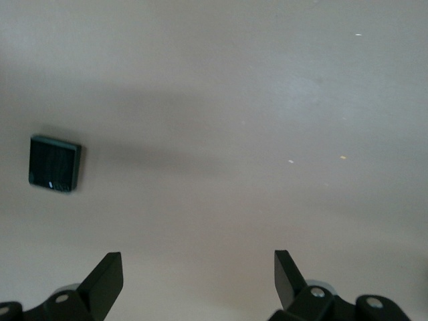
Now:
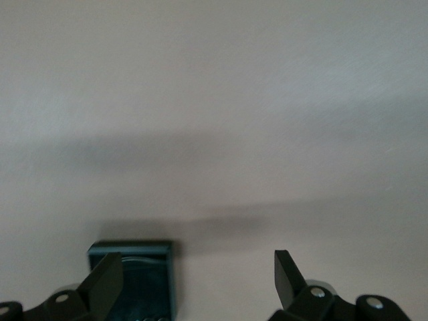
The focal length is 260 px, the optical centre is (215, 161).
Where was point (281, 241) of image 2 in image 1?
[140, 162]
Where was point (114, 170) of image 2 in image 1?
[57, 98]
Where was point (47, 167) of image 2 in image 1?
[19, 85]
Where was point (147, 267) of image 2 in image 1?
[63, 154]
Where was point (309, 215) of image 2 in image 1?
[157, 152]
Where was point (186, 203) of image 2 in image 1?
[93, 127]
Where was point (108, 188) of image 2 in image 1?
[52, 107]
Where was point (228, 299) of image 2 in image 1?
[106, 186]
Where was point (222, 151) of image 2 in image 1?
[118, 104]
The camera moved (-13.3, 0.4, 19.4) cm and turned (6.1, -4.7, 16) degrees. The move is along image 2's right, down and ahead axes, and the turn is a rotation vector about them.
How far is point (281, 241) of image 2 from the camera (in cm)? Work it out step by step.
Same point in image 1: (140, 162)
Lens distortion: small
Corrected for the turn = (140, 162) rotated by (-6.1, 4.7, -16) degrees = (169, 207)
Shift in x = 169 - 281 = -112 px
Pixels from centre = 169 - 215 = -46 px
Depth = (focal length * move right - pixels from centre * move ahead) / shift = (260 * (-13.3) - (-46) * 19.4) / (-112) = (-3458 - (-892.4)) / (-112) = -2565.6 / (-112) = 22.9 cm
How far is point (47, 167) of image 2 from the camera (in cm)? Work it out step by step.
Same point in image 1: (19, 85)
Lens distortion: small
Corrected for the turn = (19, 85) rotated by (-6.1, 4.7, -16) degrees = (44, 167)
Shift in x = 44 - 47 = -3 px, too small to triangulate
Estimated depth: about 22.2 cm
